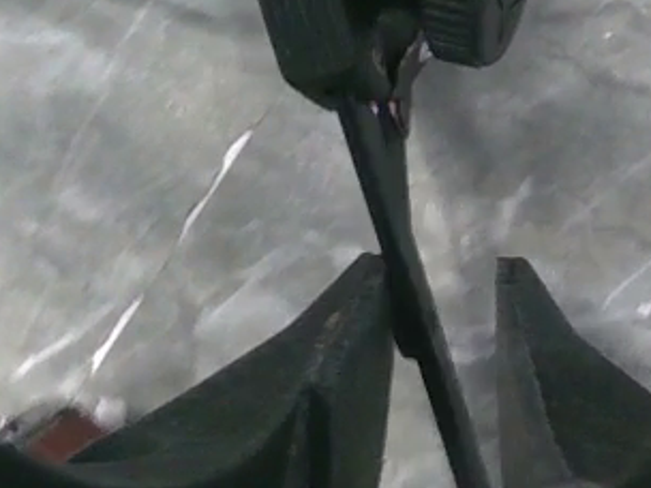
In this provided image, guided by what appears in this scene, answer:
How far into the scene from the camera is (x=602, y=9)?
0.169 metres

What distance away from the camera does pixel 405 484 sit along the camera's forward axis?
0.563 feet

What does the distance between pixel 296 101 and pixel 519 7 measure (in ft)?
0.233

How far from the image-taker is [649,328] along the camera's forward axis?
161mm

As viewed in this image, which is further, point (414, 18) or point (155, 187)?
point (155, 187)

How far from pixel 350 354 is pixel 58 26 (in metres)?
0.134

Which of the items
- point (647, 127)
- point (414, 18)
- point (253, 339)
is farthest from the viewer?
point (253, 339)

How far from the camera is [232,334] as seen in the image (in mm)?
187

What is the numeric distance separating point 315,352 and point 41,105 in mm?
125

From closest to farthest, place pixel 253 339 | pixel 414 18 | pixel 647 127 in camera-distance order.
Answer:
pixel 414 18 → pixel 647 127 → pixel 253 339

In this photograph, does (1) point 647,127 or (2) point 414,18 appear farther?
(1) point 647,127

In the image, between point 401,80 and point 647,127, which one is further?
point 647,127

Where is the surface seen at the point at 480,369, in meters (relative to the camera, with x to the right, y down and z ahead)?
(0.029, 0.023, 0.170)

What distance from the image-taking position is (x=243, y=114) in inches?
7.51

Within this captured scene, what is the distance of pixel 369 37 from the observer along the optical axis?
0.388 feet

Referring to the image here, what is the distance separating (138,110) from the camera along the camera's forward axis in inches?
7.82

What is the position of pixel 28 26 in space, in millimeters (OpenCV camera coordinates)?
(-63, -47, 209)

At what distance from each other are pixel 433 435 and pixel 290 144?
63 mm

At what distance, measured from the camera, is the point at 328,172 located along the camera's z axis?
0.602ft

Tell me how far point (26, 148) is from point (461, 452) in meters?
0.115

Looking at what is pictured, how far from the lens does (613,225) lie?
0.540 ft

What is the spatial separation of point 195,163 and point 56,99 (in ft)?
0.117

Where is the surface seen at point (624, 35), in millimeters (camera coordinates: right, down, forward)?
(56, -39, 167)
